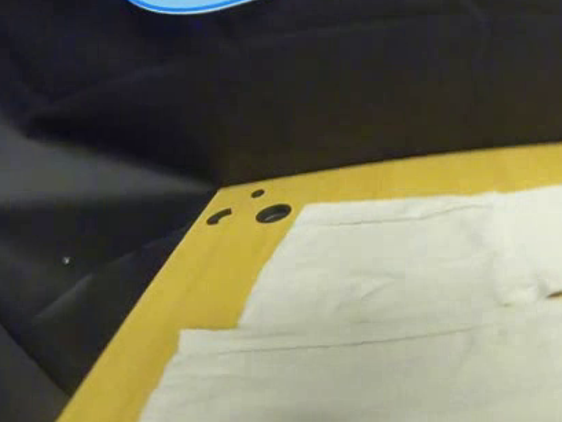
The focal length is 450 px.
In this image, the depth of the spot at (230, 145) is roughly 726 mm.
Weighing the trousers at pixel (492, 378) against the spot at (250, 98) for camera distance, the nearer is the trousers at pixel (492, 378).
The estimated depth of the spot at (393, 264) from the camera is 472 mm.
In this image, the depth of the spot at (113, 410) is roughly 369 mm.
